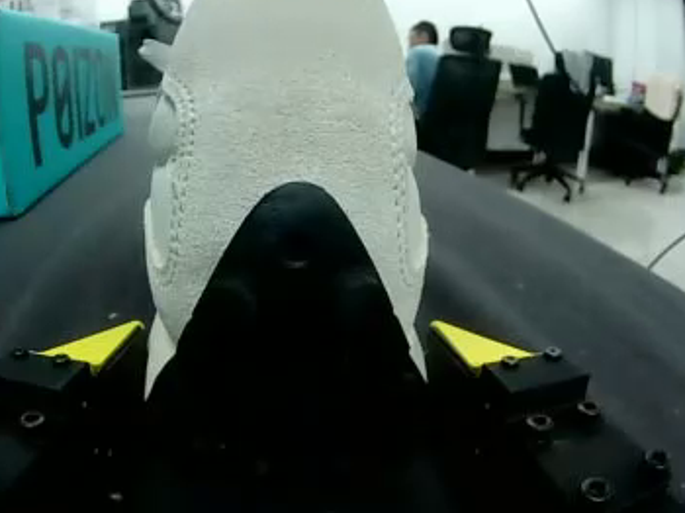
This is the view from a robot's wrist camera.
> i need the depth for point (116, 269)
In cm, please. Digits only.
19.0
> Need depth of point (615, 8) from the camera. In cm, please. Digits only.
339.8
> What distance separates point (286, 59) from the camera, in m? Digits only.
0.075
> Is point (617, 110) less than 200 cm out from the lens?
No
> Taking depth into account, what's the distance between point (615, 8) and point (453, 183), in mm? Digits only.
5127
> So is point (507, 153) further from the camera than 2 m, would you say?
Yes
